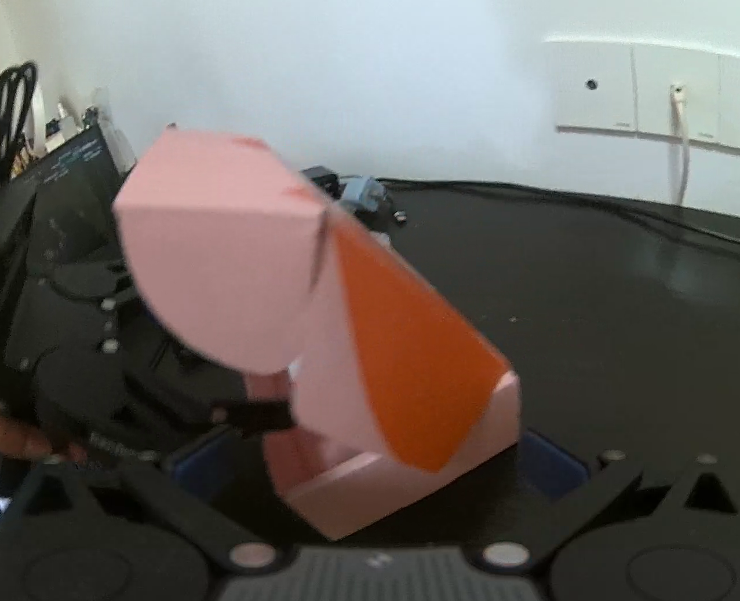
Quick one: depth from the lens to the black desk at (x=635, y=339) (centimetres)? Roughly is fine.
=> 24 centimetres
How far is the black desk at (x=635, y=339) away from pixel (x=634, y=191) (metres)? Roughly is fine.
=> 0.21 metres
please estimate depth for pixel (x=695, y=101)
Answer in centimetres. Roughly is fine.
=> 27 centimetres
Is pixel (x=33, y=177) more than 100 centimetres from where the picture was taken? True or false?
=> false
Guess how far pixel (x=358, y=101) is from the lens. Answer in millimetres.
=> 502 millimetres
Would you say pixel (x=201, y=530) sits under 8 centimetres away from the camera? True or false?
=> true
